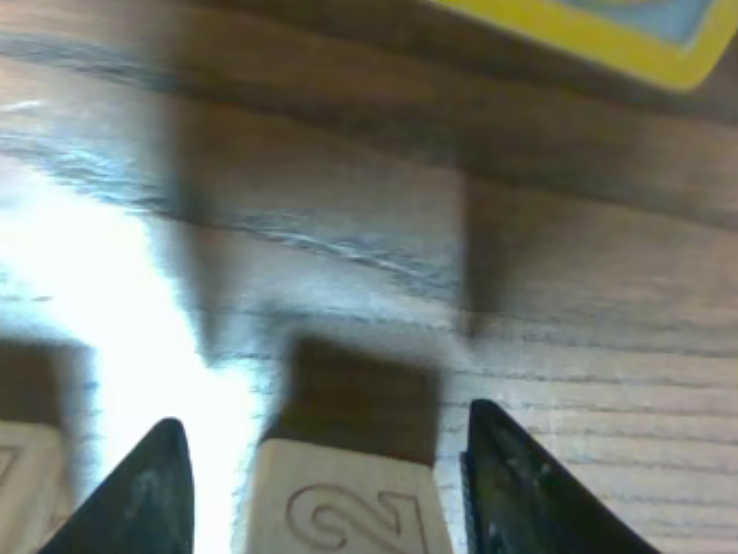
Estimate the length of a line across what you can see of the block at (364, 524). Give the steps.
Real size ≈ 2.6 cm
Edge pixels: (247, 524), (444, 524)
Size in the image = 444 - 247 = 197 px
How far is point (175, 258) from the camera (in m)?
0.102
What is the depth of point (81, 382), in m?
0.109
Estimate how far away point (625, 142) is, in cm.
9.6
